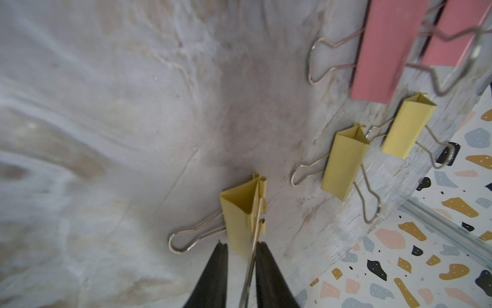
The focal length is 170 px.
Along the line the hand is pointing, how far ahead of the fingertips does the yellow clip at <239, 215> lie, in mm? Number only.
6

